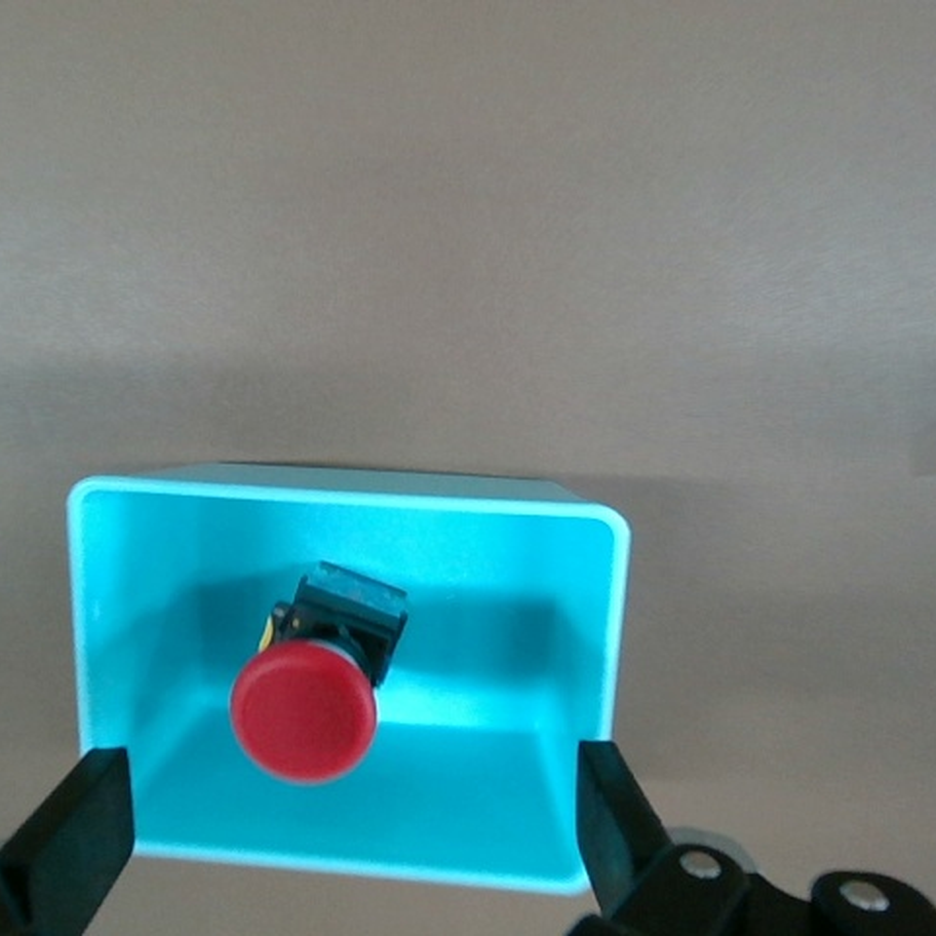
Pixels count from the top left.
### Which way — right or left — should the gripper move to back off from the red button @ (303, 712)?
right

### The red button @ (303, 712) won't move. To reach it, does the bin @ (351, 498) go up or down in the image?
down

